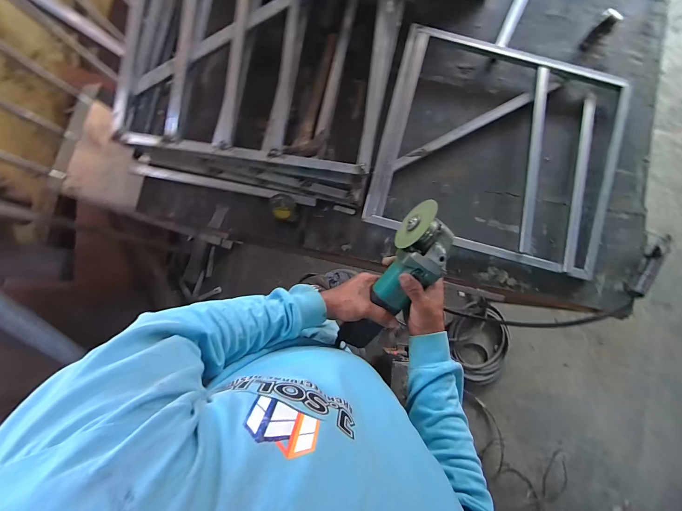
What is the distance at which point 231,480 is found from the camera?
0.557 ft

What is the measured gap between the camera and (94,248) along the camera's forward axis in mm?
1065

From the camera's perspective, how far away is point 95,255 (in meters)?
1.06

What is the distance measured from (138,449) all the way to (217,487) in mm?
45

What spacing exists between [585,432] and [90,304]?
201.4 cm

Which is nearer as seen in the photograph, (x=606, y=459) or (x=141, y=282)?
(x=141, y=282)

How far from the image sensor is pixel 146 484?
14.5cm

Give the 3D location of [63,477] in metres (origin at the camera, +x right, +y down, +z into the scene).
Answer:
(-0.120, 0.096, 0.133)

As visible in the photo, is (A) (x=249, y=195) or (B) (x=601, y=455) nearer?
(A) (x=249, y=195)

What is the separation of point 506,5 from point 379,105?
0.44 metres

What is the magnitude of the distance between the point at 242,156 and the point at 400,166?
1.188 ft

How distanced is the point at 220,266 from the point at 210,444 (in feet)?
4.28

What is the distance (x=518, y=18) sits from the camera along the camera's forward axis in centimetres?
79.2

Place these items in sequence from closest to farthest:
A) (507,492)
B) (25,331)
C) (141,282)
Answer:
(25,331)
(141,282)
(507,492)

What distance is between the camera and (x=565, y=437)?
52.88 inches

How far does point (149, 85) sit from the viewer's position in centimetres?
69.5

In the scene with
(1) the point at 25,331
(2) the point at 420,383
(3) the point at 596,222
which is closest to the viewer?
(2) the point at 420,383

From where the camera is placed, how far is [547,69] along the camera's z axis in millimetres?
737

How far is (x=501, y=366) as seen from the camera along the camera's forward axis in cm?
138.8

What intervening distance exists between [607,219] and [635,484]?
1.37 meters

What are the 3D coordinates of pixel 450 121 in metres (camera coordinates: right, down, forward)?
(0.266, -0.327, 0.752)

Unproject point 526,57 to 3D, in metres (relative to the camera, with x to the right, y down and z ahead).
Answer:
(0.451, -0.483, 0.751)

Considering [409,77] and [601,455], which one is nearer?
[409,77]
